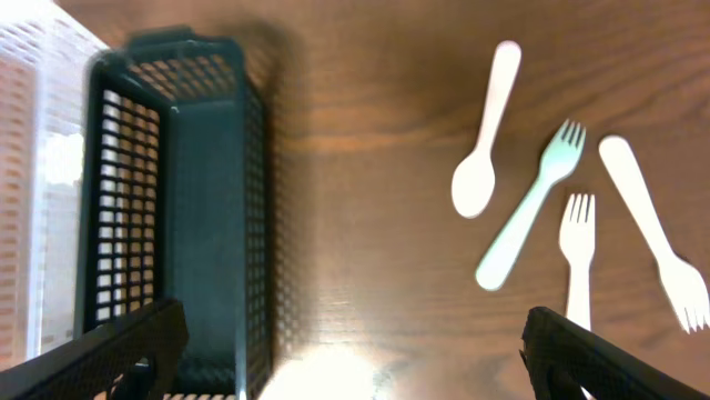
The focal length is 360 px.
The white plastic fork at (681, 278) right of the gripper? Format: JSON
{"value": true}
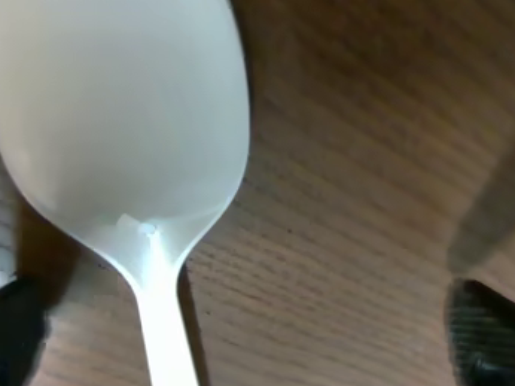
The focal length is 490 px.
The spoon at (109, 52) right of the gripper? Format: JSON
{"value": false}
